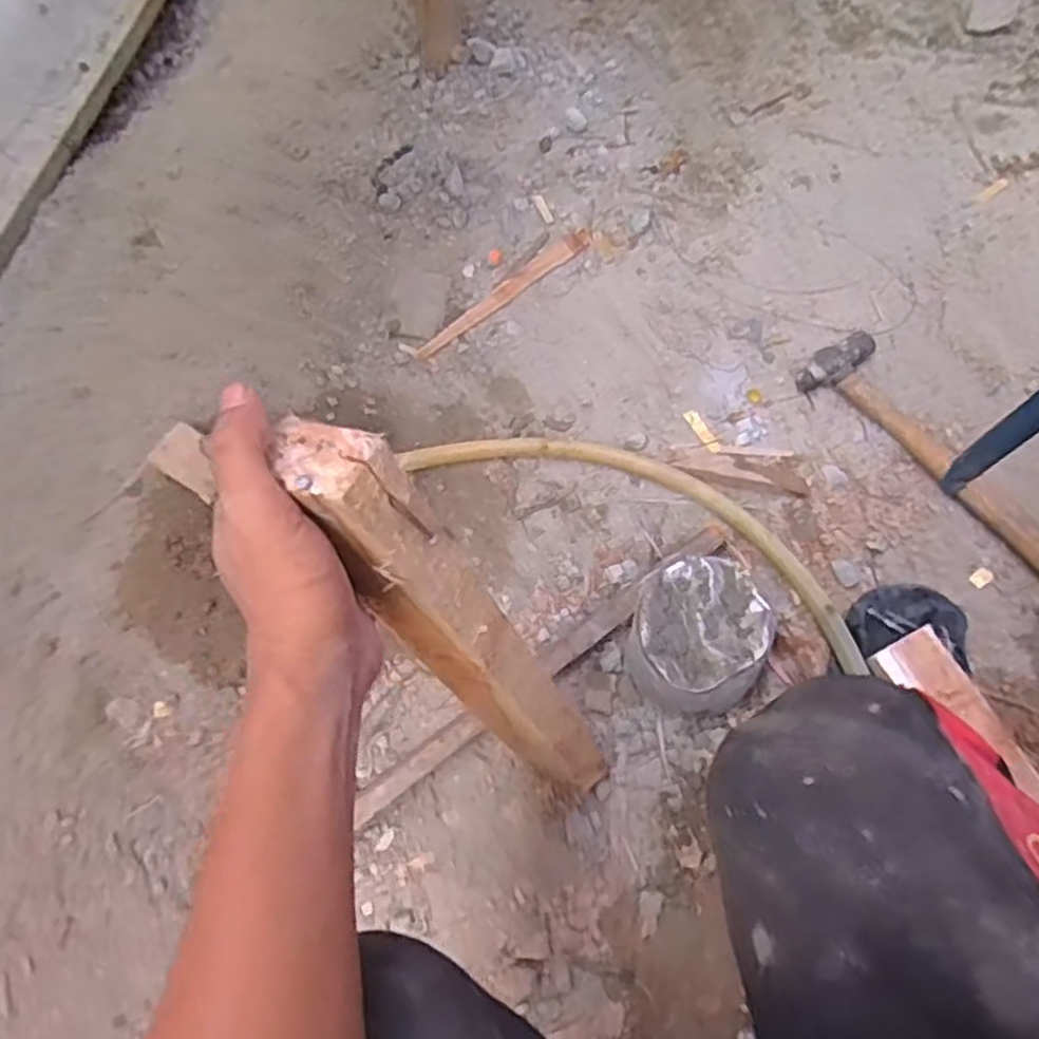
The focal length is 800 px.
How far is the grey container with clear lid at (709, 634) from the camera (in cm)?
69.9
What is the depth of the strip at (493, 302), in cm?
95.9
